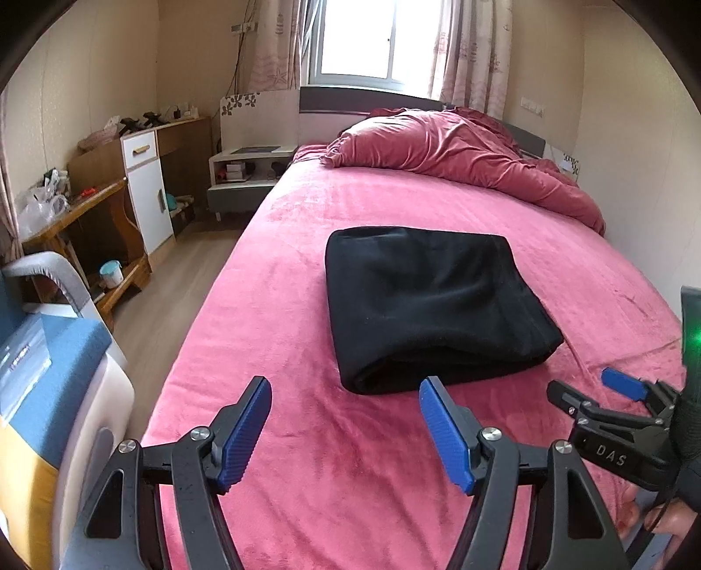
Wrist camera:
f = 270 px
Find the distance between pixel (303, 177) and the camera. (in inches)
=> Looks like 34.3 inches.
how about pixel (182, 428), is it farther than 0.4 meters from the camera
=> no
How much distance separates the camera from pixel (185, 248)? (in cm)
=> 137.5 centimeters or so.
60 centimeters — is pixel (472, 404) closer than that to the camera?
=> yes
